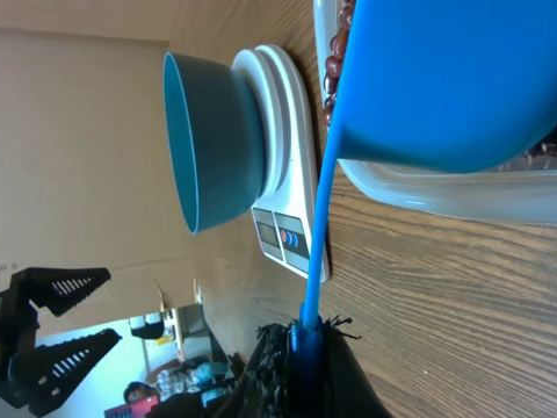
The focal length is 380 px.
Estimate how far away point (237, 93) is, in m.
0.307
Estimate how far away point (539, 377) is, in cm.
16.9
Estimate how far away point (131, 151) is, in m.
1.033
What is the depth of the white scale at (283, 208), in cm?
35.5
